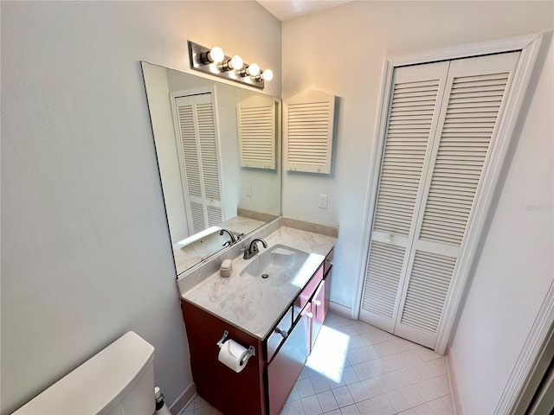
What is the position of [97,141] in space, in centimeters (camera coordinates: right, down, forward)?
(-64, -23, 81)

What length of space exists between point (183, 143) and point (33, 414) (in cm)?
111

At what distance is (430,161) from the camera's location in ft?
4.64

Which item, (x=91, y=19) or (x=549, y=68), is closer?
(x=91, y=19)

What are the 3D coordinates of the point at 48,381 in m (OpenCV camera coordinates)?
(-0.80, 0.61, 0.79)

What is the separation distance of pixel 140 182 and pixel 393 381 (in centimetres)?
199

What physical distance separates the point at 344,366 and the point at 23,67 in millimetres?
2219

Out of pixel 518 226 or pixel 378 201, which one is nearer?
pixel 518 226

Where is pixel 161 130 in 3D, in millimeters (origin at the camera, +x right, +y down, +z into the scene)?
(-519, -344, 1020)

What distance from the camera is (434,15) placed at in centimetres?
123

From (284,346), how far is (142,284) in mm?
775

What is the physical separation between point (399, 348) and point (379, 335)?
0.16m

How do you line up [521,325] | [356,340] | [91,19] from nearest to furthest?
[91,19] < [521,325] < [356,340]

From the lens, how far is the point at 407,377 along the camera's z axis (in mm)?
1593

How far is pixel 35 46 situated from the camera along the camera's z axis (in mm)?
643

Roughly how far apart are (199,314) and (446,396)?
1.67 m

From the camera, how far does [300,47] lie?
1.62 meters

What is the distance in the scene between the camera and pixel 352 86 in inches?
59.8

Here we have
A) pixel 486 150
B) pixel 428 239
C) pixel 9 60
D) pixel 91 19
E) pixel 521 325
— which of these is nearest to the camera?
pixel 9 60

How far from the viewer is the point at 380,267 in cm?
179

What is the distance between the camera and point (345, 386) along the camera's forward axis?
60.4 inches

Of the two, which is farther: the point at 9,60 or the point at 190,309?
the point at 190,309

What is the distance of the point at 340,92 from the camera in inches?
61.7
